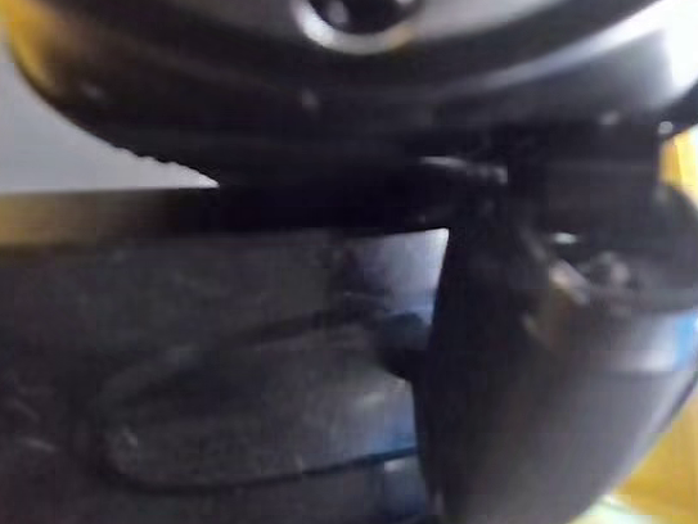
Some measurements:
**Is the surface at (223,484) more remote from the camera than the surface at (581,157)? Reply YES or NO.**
YES

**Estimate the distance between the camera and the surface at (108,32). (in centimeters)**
The range from the camera to the surface at (108,32) is 4.5 centimetres.

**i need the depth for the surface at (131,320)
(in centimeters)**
The image puts the surface at (131,320) at a depth of 7.0 centimetres.

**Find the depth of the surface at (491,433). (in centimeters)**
The range from the camera to the surface at (491,433) is 5.8 centimetres.

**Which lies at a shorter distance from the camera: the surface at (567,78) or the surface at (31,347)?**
In this photo, of the surface at (567,78) and the surface at (31,347), the one closer to the camera is the surface at (567,78).

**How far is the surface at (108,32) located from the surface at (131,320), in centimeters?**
The actual distance between the surface at (108,32) and the surface at (131,320) is close to 4.6 centimetres.

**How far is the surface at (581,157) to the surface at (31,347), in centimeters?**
The 3D distance between the surface at (581,157) and the surface at (31,347) comes to 9.2 centimetres.

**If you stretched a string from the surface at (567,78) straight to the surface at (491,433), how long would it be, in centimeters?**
A string stretched from the surface at (567,78) to the surface at (491,433) would measure 5.0 centimetres.

